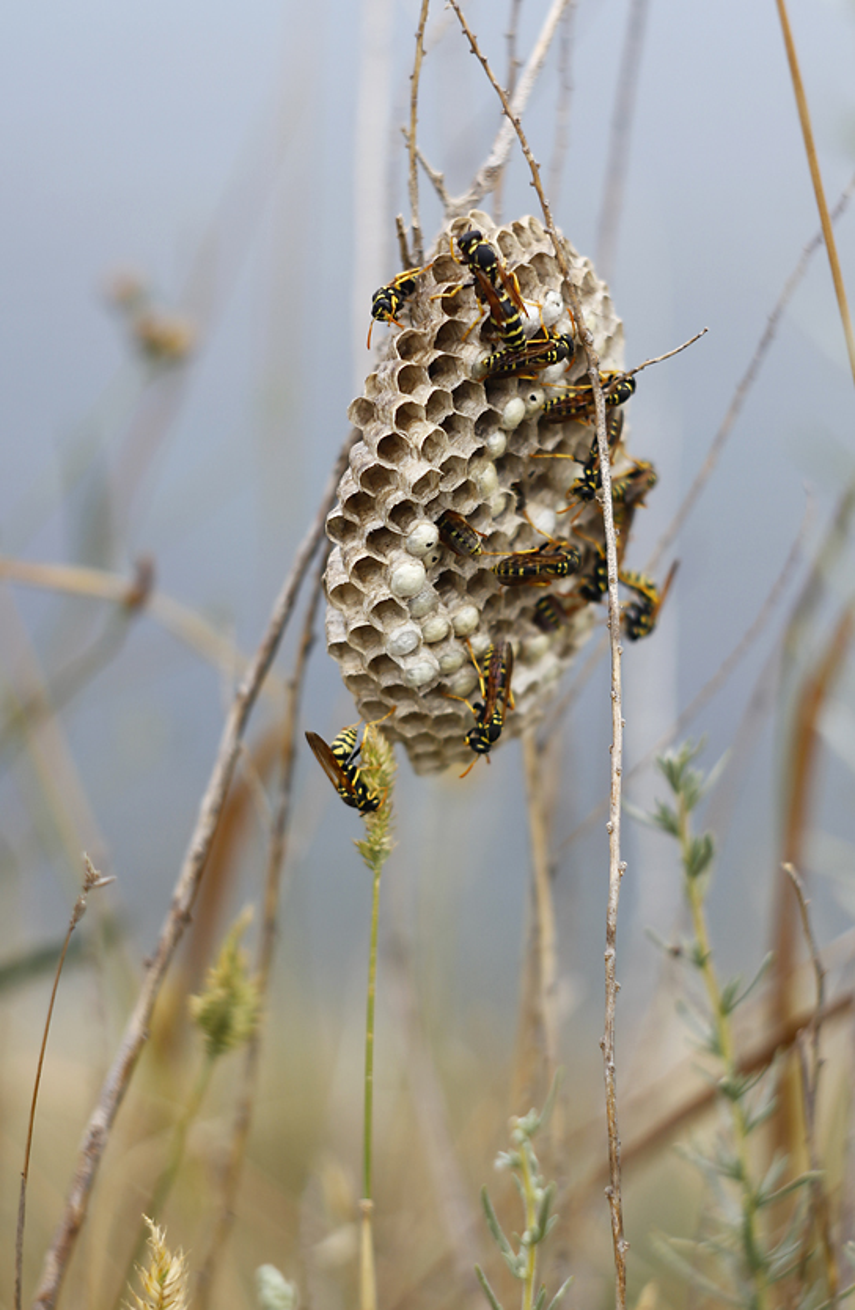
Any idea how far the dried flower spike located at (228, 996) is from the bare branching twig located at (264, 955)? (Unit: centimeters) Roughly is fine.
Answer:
3
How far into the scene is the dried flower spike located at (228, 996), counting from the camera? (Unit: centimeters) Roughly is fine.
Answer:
19
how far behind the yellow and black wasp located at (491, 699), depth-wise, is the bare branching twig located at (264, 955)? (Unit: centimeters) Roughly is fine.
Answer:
3
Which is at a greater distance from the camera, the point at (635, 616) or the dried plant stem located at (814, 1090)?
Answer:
point at (635, 616)
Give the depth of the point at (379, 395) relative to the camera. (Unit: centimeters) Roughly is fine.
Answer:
18
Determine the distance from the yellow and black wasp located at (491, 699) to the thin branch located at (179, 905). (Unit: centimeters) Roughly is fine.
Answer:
6
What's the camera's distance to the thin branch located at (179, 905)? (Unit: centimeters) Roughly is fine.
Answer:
19
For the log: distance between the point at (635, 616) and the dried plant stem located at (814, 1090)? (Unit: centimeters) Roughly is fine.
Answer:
8
